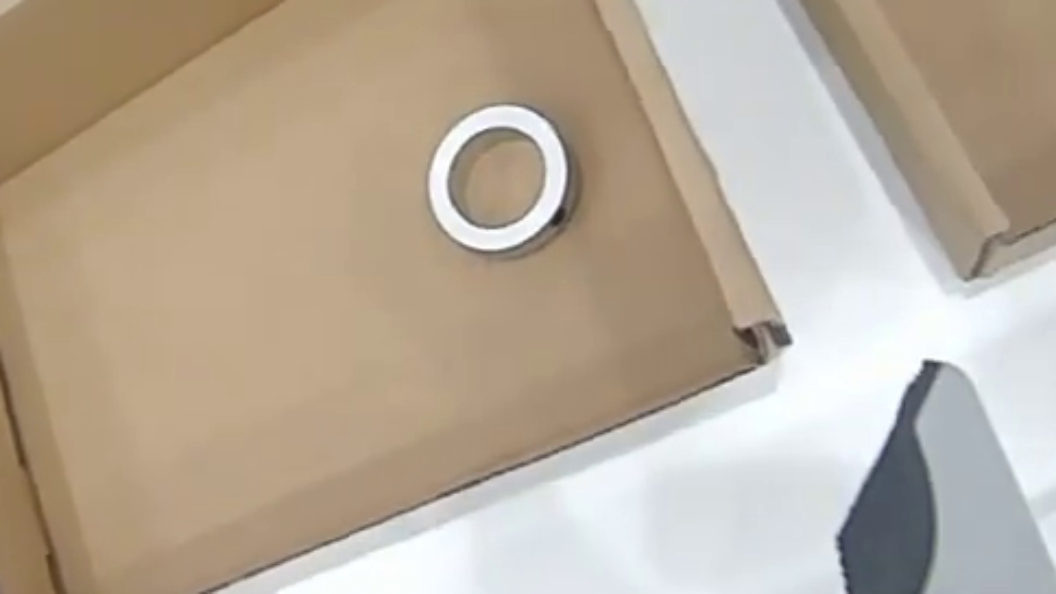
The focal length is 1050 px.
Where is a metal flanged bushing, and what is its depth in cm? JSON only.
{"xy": [492, 121], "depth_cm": 35.5}
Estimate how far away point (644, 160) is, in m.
0.344
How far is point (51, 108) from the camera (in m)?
0.441
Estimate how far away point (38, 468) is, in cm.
44.1
